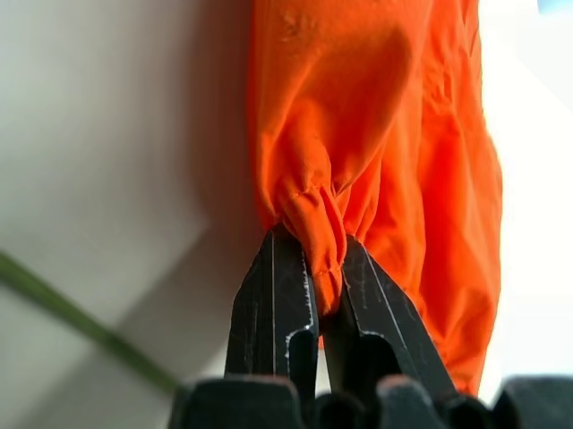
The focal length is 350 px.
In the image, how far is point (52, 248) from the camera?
7.8cm

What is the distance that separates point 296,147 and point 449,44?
0.132m

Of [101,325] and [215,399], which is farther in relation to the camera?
[101,325]

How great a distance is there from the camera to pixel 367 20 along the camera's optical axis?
7.3 cm

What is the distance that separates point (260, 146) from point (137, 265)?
0.045m

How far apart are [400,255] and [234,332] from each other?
7.9cm

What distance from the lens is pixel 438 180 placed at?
0.502ft

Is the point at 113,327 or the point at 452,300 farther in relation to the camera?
the point at 452,300

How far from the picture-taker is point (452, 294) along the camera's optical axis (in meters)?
0.140

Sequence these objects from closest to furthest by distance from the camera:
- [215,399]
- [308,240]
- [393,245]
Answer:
[215,399], [308,240], [393,245]

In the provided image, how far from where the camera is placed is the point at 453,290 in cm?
14.1

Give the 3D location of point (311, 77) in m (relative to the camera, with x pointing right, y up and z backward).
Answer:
(0.006, 0.029, -0.075)

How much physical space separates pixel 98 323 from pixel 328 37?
0.083 metres

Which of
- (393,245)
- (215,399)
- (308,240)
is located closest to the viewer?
(215,399)

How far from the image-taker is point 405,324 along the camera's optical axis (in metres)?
0.063

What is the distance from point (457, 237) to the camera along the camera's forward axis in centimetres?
14.7

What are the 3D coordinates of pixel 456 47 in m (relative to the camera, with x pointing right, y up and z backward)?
(0.083, 0.080, -0.168)

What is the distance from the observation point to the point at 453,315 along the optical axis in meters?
0.139

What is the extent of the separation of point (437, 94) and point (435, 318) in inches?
3.92

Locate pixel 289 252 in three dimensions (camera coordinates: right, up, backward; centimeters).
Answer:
(0.2, -0.8, -7.1)

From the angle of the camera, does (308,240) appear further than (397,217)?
No

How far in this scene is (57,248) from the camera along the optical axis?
0.258 ft

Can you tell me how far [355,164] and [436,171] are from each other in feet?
0.284
